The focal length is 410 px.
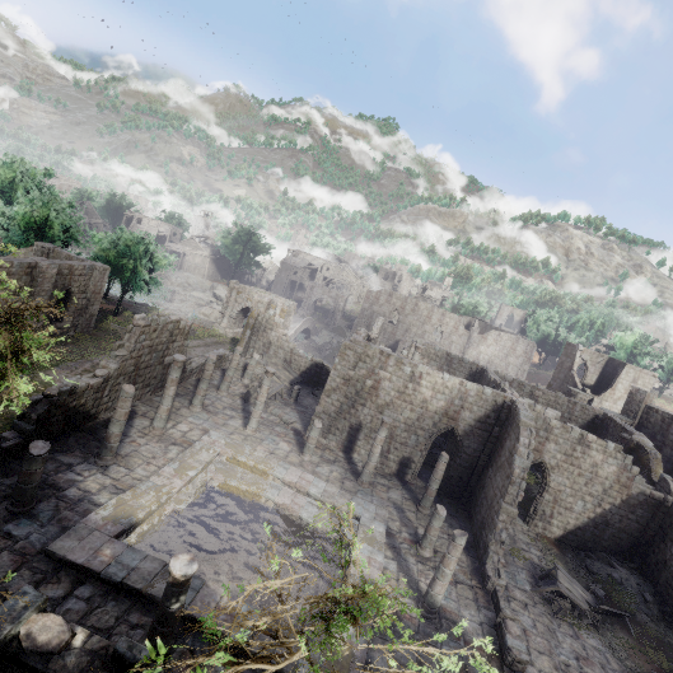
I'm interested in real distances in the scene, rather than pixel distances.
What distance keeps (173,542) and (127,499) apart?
7.55ft

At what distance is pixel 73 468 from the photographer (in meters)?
16.7

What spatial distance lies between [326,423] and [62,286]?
71.9 feet

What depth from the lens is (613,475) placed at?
22715 millimetres

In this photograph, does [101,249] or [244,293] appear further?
[244,293]

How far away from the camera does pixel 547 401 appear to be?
31945mm

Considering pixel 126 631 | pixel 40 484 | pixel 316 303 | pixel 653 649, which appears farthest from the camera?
pixel 316 303

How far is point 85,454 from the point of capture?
17.7 meters

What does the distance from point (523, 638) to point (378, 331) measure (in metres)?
25.0

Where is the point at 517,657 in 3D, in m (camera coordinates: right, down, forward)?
(6.07, 10.65, 14.07)

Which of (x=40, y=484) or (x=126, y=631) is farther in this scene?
(x=40, y=484)

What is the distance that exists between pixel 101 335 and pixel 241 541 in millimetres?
26005

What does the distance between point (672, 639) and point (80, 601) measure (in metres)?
23.8

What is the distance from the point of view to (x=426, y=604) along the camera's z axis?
50.2 ft

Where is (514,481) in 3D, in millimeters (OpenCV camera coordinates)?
(8312, 6690, 19023)

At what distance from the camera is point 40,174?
47.2 meters

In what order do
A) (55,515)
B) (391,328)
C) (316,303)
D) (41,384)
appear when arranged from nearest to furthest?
1. (55,515)
2. (41,384)
3. (391,328)
4. (316,303)

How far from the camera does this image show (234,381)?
30713 mm

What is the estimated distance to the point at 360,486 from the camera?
22.5 m

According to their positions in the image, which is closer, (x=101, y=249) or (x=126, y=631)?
(x=126, y=631)

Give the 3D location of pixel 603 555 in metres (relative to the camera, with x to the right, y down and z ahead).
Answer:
(14.57, 11.84, 22.31)

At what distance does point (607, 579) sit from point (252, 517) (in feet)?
60.2

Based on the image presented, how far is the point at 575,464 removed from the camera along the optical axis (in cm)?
2304
